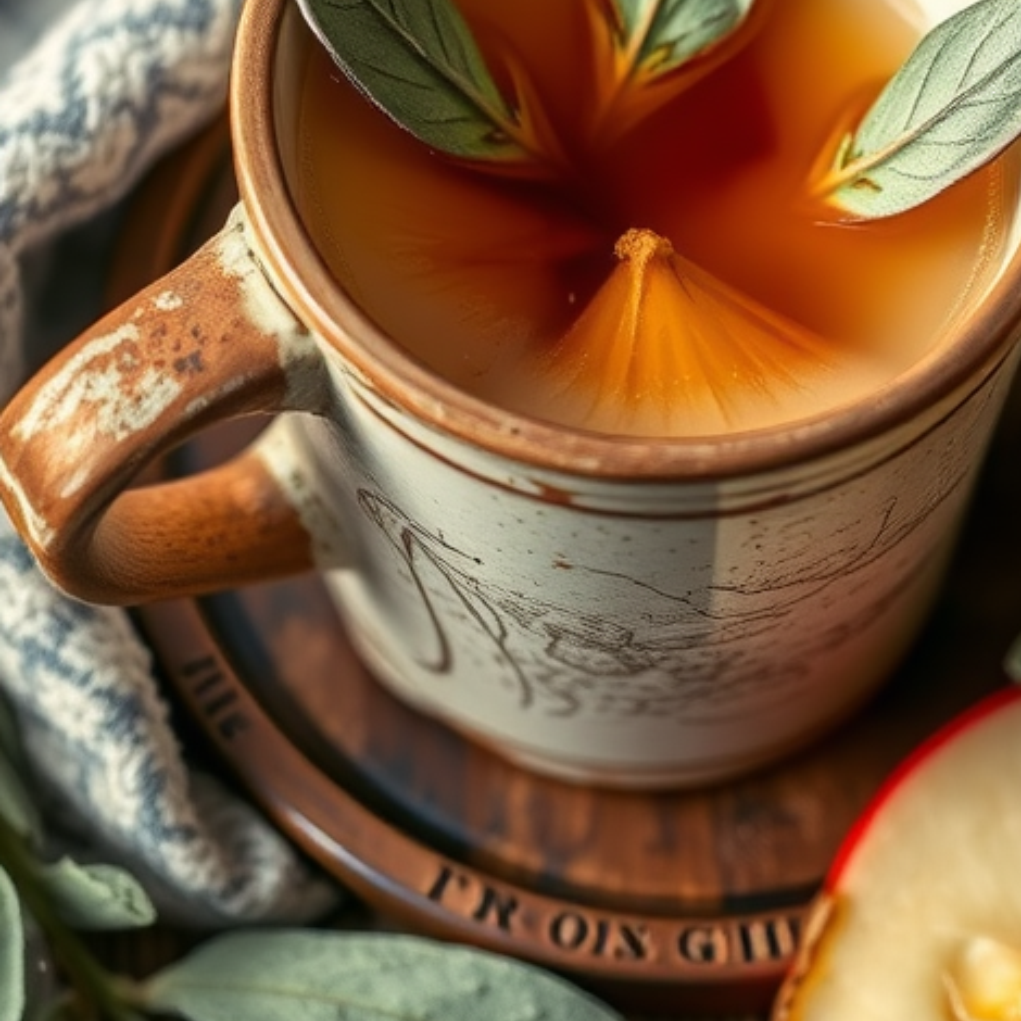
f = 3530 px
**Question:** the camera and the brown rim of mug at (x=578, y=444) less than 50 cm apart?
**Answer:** yes

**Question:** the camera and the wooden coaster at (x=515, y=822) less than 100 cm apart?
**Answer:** yes

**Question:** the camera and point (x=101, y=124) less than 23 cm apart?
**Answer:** no

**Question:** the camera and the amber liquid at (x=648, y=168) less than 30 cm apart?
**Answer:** no

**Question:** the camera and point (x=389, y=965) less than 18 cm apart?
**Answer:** no

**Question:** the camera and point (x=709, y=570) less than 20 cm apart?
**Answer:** no

